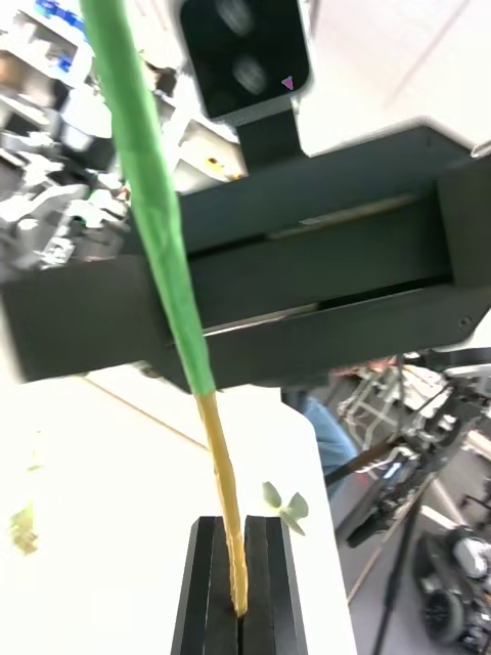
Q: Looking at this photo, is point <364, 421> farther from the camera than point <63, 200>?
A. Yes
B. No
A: A
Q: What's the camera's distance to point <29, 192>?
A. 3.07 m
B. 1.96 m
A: B
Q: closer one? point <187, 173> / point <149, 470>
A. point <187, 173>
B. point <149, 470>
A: B
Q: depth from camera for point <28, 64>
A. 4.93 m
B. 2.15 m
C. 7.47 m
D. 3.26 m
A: A
